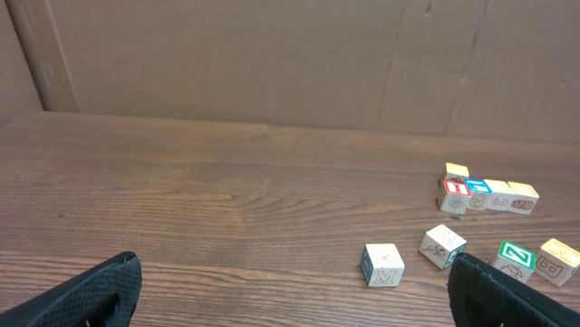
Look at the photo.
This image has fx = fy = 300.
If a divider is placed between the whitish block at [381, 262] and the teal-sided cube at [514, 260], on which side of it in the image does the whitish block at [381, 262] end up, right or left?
Left.
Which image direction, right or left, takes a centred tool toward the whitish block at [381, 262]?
Right.
